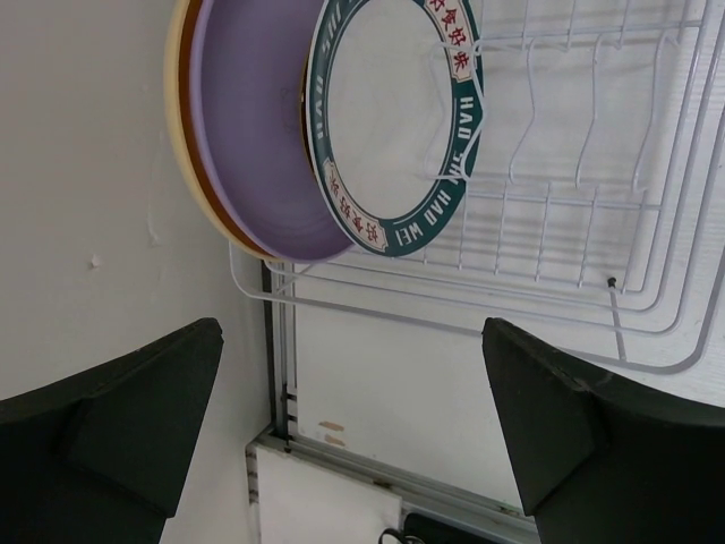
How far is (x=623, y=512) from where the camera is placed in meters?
0.070

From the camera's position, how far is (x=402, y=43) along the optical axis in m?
0.284

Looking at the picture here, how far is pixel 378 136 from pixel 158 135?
0.208 m

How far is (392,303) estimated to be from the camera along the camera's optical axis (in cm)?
42.3

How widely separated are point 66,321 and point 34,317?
0.075 ft

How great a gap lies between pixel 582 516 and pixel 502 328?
2.24 inches

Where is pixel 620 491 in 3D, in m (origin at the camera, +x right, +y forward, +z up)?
(0.040, 0.069, -0.034)

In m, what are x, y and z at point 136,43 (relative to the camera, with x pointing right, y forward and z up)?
(-0.183, 0.350, 0.187)

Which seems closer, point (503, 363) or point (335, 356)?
point (503, 363)

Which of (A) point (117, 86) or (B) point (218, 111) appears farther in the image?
(A) point (117, 86)

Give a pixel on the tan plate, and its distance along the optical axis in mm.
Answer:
[178,125], 215 mm

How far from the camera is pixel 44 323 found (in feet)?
1.020

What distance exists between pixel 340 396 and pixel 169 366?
38.0 cm

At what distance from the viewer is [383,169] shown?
0.298 m

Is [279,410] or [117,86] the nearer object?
[117,86]

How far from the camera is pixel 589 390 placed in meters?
0.083

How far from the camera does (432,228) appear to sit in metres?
0.319

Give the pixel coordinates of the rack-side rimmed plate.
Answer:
(397, 113)

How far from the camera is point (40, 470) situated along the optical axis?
0.228ft
